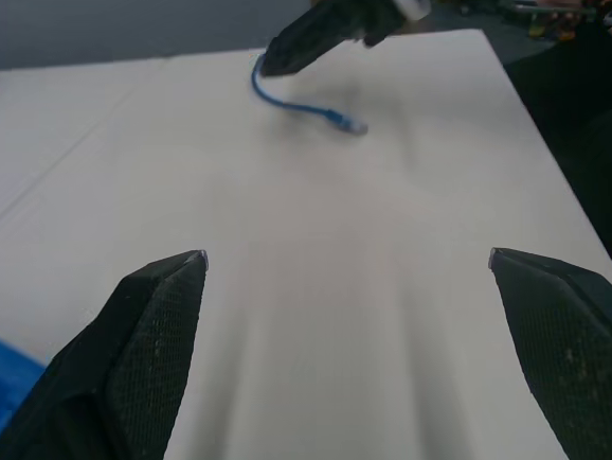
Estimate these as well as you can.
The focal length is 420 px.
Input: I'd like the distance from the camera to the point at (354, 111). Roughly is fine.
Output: Its depth is about 14 in.
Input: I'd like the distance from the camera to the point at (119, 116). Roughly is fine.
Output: Its depth is about 17 in.
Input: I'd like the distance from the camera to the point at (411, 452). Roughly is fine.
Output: Its depth is about 6 in.
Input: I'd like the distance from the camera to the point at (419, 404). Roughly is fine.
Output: Its depth is about 7 in.
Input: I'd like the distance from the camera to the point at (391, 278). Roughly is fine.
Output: Its depth is about 9 in.
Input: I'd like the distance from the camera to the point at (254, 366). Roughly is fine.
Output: Its depth is about 7 in.
